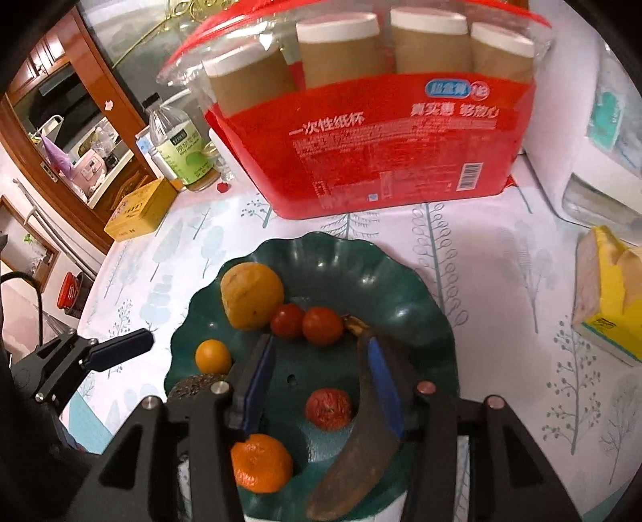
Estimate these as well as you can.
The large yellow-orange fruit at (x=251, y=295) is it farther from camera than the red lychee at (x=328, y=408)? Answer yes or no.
Yes.
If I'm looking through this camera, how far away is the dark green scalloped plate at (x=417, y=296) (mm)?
165 millimeters.
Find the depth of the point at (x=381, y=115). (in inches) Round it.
5 inches.
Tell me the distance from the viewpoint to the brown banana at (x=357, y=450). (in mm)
115 millimeters.
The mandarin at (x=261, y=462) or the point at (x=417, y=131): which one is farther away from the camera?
The point at (x=417, y=131).
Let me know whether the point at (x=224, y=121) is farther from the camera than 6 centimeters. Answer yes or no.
Yes.
